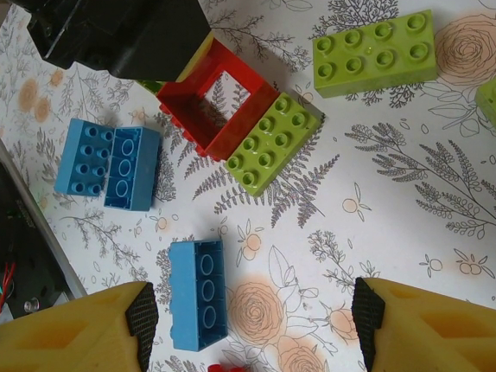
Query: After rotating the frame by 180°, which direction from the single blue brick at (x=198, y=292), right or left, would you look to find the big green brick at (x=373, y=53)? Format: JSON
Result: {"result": "left"}
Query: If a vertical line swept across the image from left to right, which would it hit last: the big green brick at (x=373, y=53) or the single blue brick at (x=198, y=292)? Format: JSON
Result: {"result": "the big green brick"}
